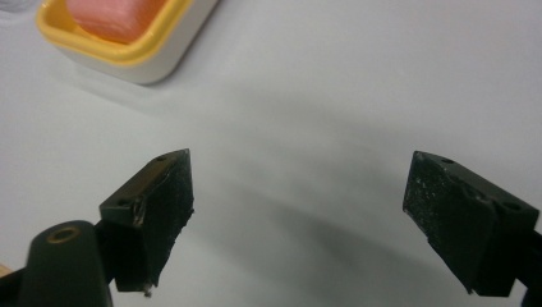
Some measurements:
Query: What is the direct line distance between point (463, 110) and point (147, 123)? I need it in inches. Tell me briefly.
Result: 7.6 in
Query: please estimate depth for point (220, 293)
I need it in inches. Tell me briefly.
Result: Around 5.5 in.
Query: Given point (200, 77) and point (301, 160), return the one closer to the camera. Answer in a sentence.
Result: Point (301, 160) sits closer.
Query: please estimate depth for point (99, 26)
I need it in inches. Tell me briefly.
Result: Approximately 6.8 in.
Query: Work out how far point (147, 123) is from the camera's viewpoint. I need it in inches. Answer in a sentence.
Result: The camera is 7.2 in from point (147, 123).
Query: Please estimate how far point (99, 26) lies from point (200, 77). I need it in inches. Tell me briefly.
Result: Just about 2.7 in.
